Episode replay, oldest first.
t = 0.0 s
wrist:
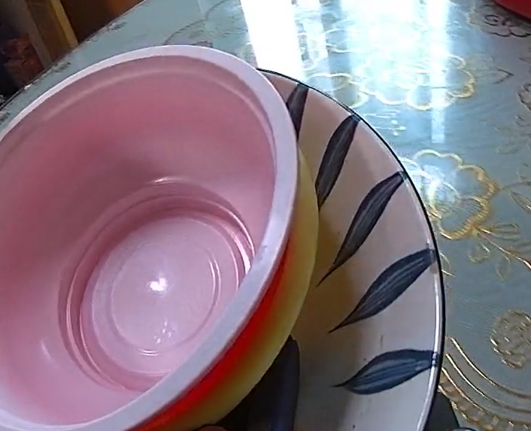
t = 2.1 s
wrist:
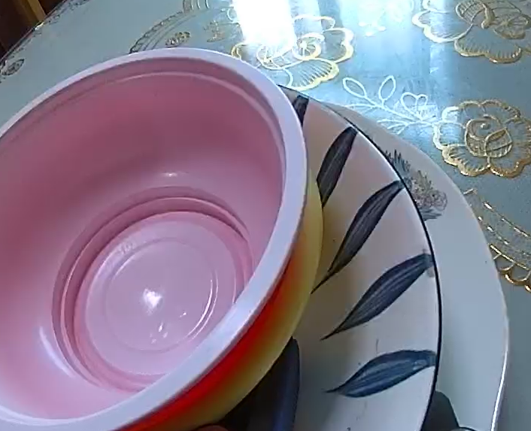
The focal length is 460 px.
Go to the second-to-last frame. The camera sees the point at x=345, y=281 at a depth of 10.5 centimetres.
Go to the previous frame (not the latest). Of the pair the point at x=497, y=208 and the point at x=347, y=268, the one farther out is the point at x=497, y=208.
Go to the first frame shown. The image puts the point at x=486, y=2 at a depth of 47.9 centimetres.
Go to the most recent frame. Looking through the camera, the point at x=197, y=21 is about 36.2 centimetres away.
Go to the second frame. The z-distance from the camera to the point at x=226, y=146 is 13.9 centimetres.
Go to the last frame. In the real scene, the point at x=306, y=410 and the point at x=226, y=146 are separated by 8.0 centimetres, point to point.
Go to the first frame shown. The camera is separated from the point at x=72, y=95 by 14.1 centimetres.
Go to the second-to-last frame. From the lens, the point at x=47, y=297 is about 14.0 centimetres away.
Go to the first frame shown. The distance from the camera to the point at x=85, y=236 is 15.4 centimetres.
